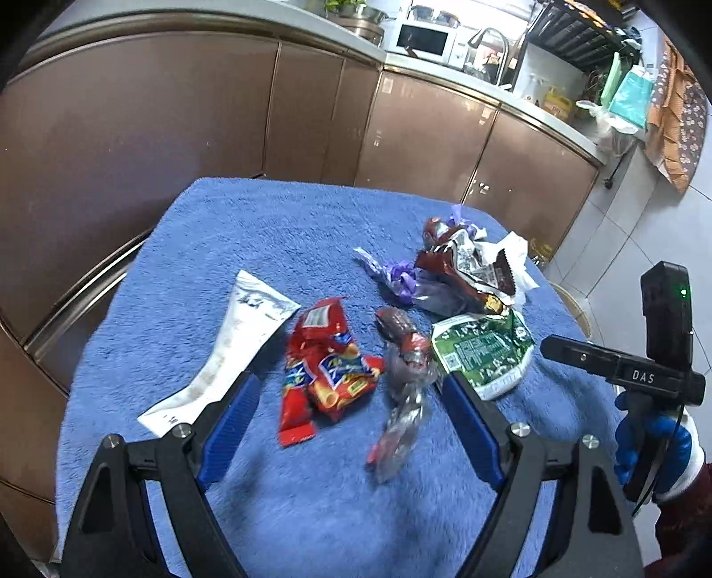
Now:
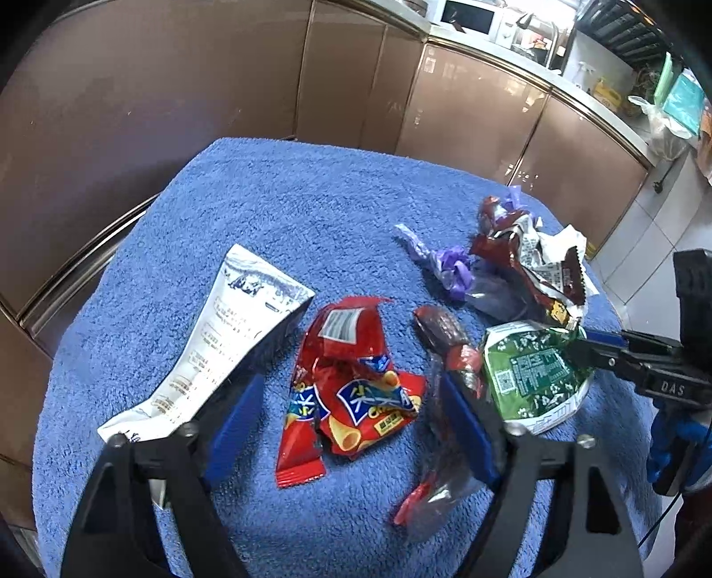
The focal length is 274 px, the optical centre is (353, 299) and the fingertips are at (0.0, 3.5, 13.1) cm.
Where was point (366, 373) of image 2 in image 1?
[336, 348]
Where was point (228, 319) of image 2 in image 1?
[238, 327]
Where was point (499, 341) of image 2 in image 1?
[443, 332]
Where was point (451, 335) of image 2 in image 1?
[403, 327]
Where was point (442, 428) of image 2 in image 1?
[399, 394]
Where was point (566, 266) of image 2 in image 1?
[498, 266]
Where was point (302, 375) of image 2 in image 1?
[292, 360]
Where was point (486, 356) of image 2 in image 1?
[433, 344]
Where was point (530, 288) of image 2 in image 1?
[465, 288]
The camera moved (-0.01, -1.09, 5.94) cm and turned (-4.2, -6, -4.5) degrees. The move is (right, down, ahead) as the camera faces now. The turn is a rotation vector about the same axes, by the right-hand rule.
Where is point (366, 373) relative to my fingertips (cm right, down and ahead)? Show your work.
In image 1: (336, 348)
Lens distortion: small
With the camera's turn undone = (336, 348) rotated by (4.2, 6, 4.5) degrees = (362, 327)
Disparity in y = 327 - 373 = -46 px
Pixels from centre = 327 - 299 = 28 px
Depth = (focal length * move down - pixels from centre * move ahead) / disparity = (274 * (-1.09) - 28 * 5.94) / (-46) = (-298.66 - 166.32) / (-46) = -464.98 / (-46) = 10.1 cm
Right of the camera = (x - centre x) * depth / focal length = (366 - 353) * 10.1 / 274 = 0.5 cm
Down from the camera = (y - centre y) * depth / focal length = (373 - 299) * 10.1 / 274 = 2.7 cm
Offset = (right, down, depth) - fingertips = (0.5, 2.7, 10.1) - (0.0, 3.5, 13.1) = (0.5, -0.8, -3.0) cm
Between the fingers? maybe
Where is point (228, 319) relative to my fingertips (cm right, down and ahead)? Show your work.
In image 1: (238, 327)
Lens distortion: small
With the camera's turn undone = (238, 327) rotated by (4.2, 6, 4.5) degrees = (270, 299)
Disparity in x = 270 - 228 = 42 px
Pixels from centre = 270 - 353 = -83 px
Depth = (focal length * move right - pixels from centre * move ahead) / disparity = (274 * (-0.01) - (-83) * 5.94) / 42 = (-2.74 - (-493.02)) / 42 = 490.28 / 42 = 11.7 cm
Right of the camera ≈ -5.8 cm
Down from the camera ≈ 1.0 cm
Offset = (right, down, depth) - fingertips = (-5.8, 1.0, 11.7) - (0.0, 3.5, 13.1) = (-5.8, -2.5, -1.4) cm
Between the fingers? no
